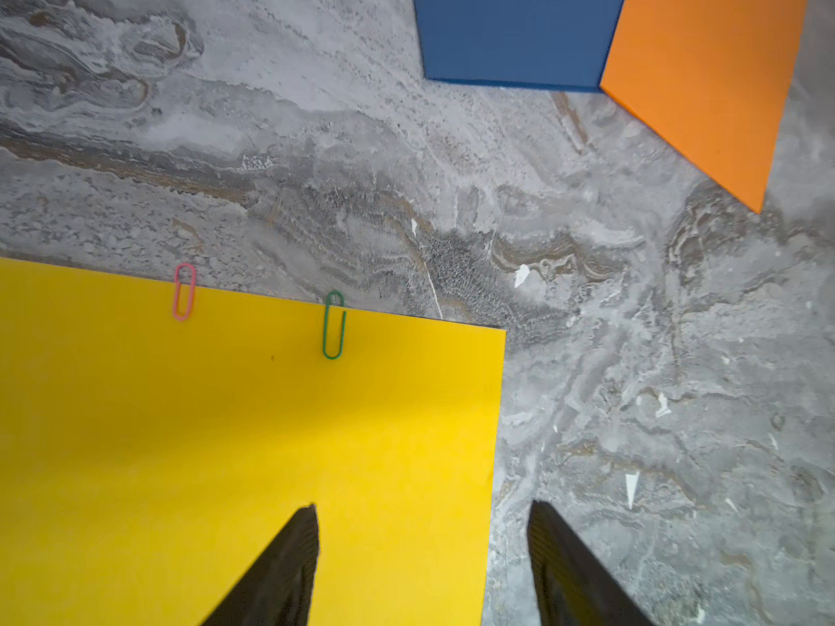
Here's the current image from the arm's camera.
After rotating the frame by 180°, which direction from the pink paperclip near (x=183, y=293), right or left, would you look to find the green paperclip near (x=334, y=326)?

left

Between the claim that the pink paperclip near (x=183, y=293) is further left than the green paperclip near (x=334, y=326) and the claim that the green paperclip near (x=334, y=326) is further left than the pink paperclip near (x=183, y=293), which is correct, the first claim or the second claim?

the first claim

